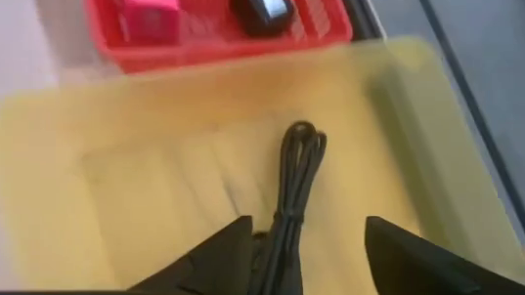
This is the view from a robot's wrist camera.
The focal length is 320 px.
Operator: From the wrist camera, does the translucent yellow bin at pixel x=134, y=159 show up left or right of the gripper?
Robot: I'd say left.
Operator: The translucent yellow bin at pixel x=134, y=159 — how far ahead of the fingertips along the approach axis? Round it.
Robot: 9 cm.
